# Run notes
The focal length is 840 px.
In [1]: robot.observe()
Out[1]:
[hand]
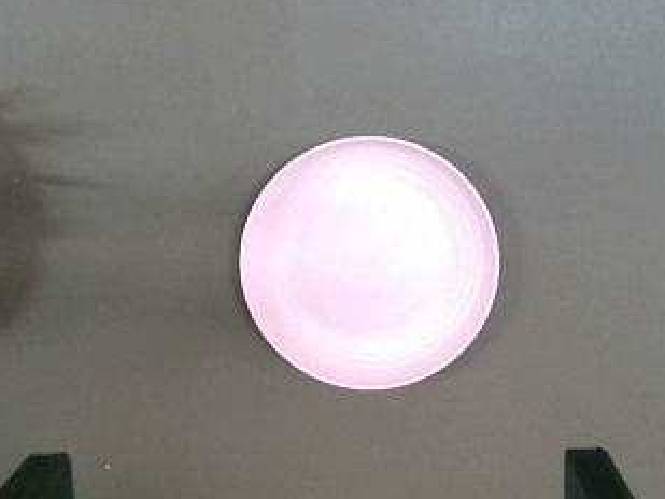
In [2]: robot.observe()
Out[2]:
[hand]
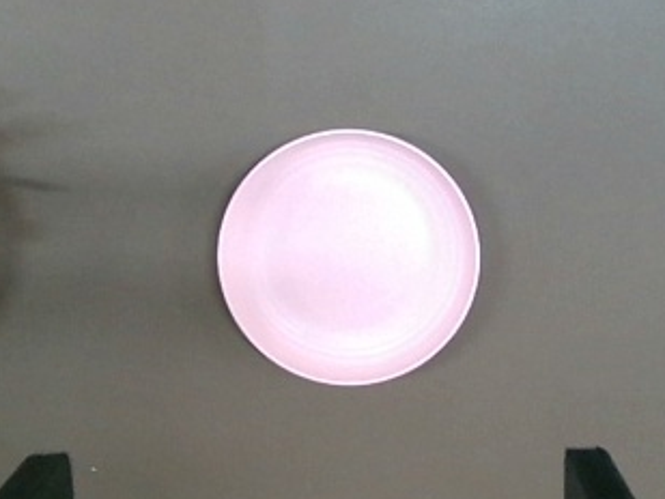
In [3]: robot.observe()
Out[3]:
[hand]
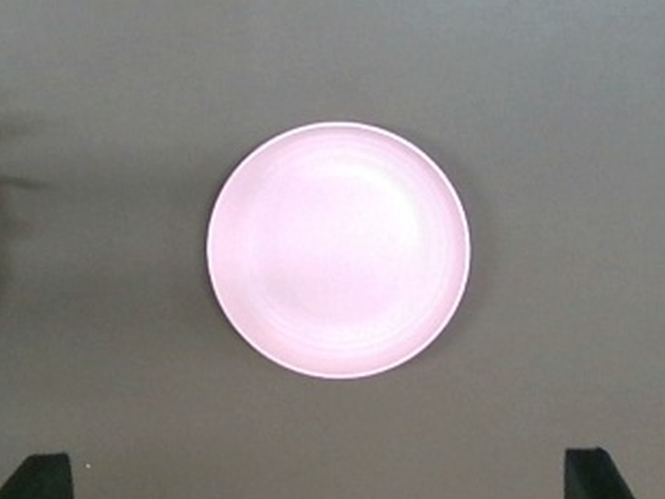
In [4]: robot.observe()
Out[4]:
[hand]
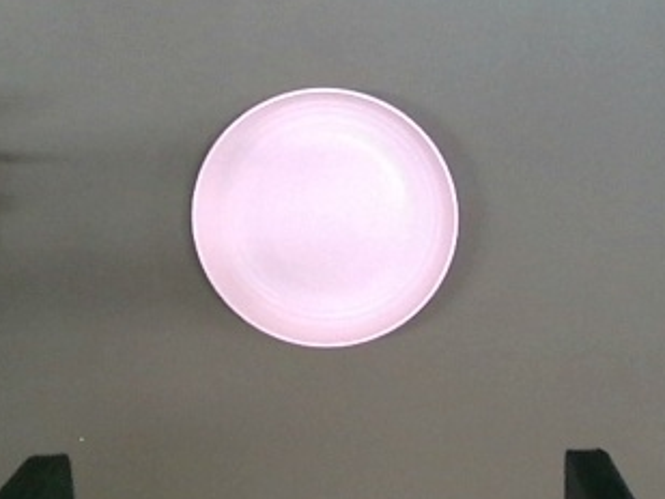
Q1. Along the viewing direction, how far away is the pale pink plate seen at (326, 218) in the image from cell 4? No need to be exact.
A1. 63 cm

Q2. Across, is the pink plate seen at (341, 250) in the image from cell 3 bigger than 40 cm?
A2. no

